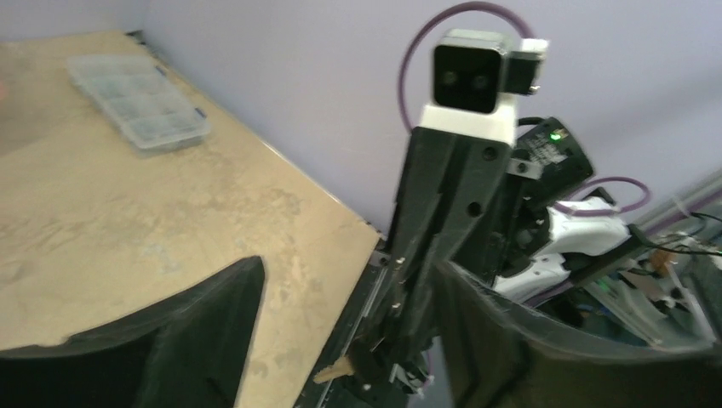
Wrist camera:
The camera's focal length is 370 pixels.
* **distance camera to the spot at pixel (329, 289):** 63.8 centimeters.
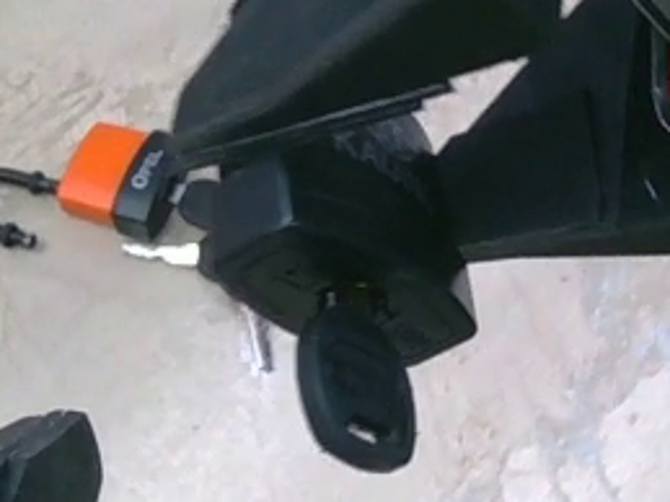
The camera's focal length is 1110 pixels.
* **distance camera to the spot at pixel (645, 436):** 44.0 centimeters.
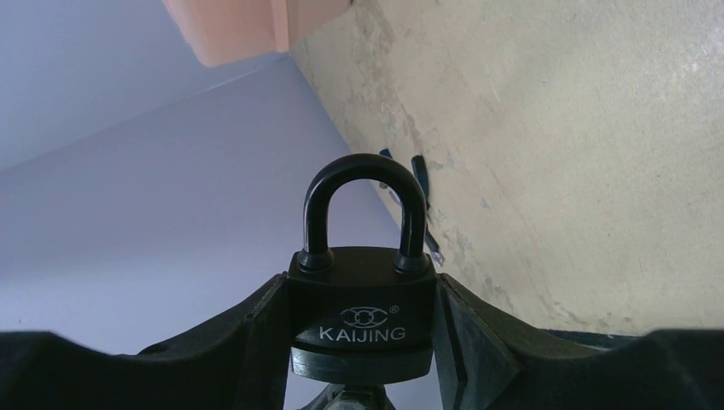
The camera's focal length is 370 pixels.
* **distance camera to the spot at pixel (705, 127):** 21.4 centimeters.
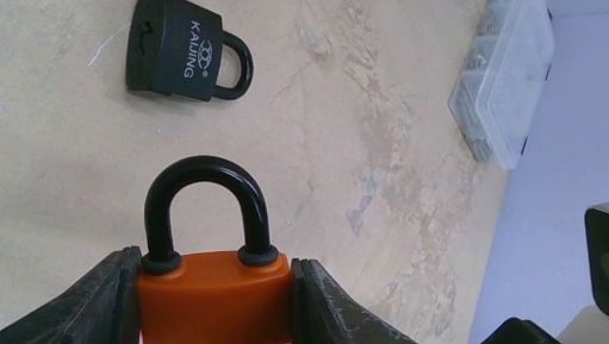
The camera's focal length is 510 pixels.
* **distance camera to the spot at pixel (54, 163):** 25.1 centimeters.
